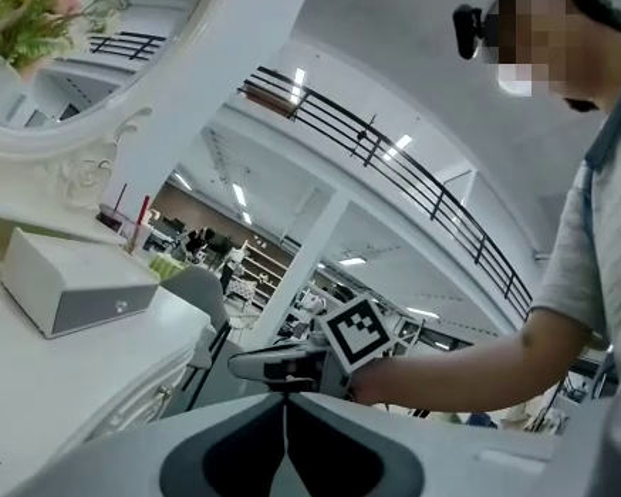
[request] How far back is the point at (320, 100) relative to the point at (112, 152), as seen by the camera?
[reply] That's about 2.82 m.
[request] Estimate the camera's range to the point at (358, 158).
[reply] About 3.27 m.
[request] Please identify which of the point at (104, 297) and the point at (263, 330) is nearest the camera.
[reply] The point at (104, 297), by the look of it.
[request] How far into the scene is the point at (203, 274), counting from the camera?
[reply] 1.23 m.
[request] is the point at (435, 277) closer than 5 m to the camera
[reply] Yep.
